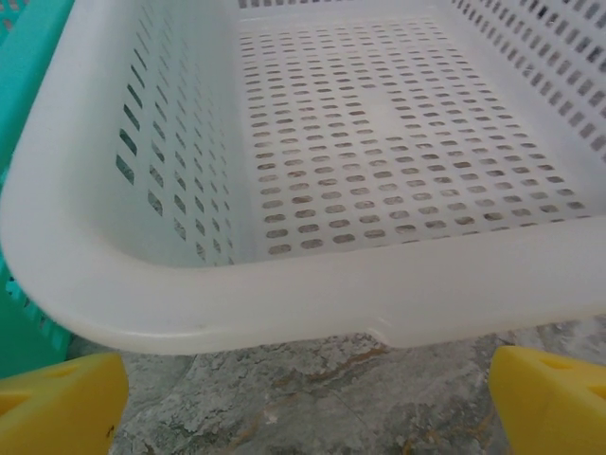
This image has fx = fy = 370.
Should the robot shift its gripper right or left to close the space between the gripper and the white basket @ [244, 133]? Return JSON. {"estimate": "left"}
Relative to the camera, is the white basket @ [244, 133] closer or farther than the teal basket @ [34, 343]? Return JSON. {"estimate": "farther"}
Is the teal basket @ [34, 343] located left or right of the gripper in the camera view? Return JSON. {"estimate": "left"}
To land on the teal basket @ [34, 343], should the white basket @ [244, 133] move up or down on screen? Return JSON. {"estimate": "down"}
